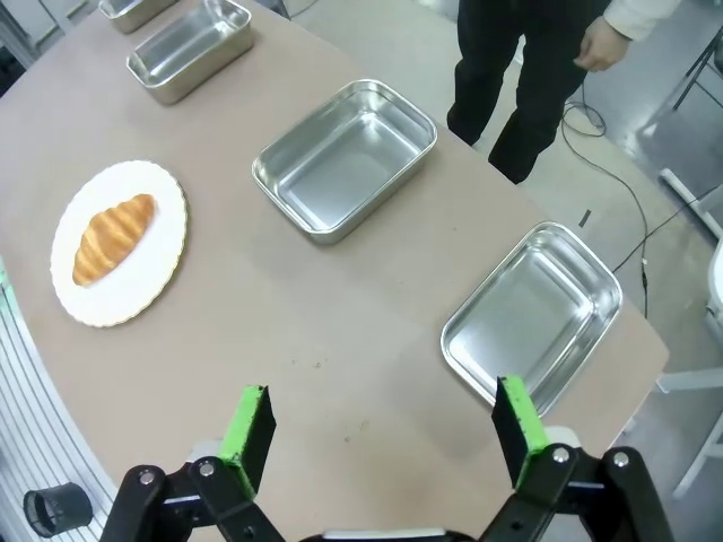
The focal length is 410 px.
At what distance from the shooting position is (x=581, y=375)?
0.393 metres

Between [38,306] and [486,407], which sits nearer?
[486,407]

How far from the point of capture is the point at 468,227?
0.441 m

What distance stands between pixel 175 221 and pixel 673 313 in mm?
1672

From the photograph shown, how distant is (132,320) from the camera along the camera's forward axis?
1.417ft

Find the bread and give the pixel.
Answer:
[111, 237]

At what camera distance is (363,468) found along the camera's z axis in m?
0.381

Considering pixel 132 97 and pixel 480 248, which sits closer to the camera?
pixel 480 248

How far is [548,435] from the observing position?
101 millimetres

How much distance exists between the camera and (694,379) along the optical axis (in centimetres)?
67.3

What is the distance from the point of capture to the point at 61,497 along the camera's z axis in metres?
0.449

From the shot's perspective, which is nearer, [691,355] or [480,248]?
[480,248]

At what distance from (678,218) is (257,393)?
1879 mm

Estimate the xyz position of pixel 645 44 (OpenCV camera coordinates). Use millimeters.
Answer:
(1597, -1326, 1611)

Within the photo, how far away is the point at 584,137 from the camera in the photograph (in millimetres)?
1464

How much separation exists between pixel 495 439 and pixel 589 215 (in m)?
1.308

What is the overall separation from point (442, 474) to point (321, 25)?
1978mm

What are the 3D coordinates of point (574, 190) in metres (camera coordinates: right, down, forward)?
(0.822, -0.347, 1.408)
